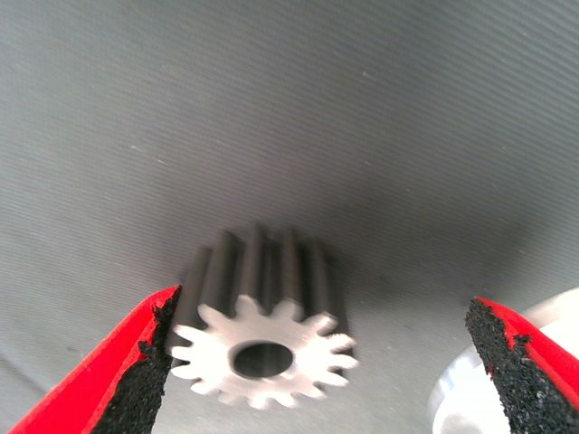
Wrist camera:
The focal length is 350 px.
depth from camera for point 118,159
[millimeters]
75
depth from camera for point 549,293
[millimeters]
103
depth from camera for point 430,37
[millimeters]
64
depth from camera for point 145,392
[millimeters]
73
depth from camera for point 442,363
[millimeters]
122
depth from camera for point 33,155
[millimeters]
74
